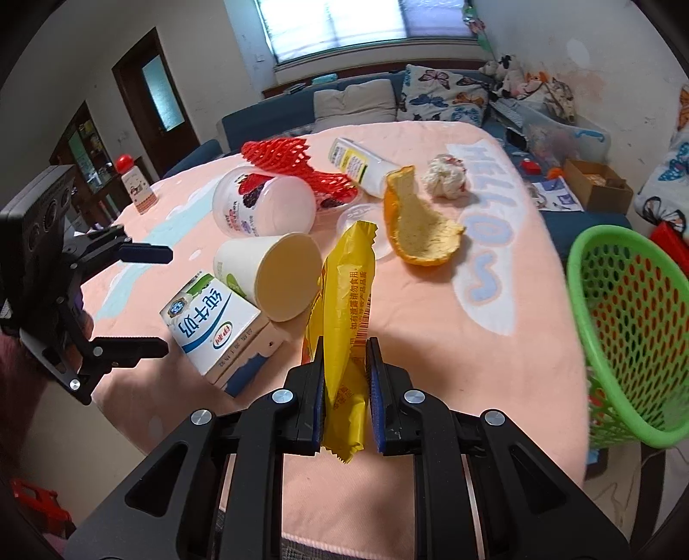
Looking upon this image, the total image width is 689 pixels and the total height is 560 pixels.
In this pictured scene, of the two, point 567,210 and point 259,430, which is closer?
point 259,430

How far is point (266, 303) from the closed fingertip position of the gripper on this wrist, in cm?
8.4

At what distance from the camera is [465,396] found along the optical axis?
0.14 meters

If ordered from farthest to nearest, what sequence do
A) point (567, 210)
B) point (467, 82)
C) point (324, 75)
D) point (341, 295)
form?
point (324, 75), point (467, 82), point (567, 210), point (341, 295)

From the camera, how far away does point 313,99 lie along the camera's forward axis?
1660 mm

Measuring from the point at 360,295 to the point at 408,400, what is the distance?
0.04m

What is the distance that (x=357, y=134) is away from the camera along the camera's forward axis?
0.54 m

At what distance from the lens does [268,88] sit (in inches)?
77.99

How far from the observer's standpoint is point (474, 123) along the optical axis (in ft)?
4.30

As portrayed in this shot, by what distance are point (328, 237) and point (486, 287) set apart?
0.549 feet

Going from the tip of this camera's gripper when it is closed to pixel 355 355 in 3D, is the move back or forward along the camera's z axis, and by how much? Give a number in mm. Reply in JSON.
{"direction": "back", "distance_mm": 32}

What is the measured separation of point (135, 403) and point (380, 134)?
617 millimetres

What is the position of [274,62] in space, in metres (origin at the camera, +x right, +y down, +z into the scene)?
(-0.762, -2.245, 2.015)

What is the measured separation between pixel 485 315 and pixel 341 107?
73.83 inches

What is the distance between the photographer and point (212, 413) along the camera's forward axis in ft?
0.21

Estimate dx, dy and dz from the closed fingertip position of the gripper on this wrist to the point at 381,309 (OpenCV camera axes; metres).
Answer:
(0.026, -0.012, 0.078)

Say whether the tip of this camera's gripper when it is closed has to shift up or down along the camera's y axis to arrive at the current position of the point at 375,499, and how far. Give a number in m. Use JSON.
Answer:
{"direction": "down", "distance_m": 0.093}

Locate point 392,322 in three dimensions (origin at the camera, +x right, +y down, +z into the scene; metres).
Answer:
(0.034, 0.033, 0.197)

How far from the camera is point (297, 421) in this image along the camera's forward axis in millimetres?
69

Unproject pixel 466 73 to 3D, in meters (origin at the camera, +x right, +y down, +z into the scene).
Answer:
(0.847, -1.452, 1.329)

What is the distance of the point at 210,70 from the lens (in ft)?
5.15

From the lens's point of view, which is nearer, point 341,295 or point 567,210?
point 341,295

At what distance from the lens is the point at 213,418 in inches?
2.49

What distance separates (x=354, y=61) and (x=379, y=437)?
279.3cm

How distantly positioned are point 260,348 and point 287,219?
127 millimetres

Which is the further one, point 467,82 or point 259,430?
point 467,82

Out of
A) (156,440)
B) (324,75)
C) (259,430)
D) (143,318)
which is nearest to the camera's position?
(259,430)
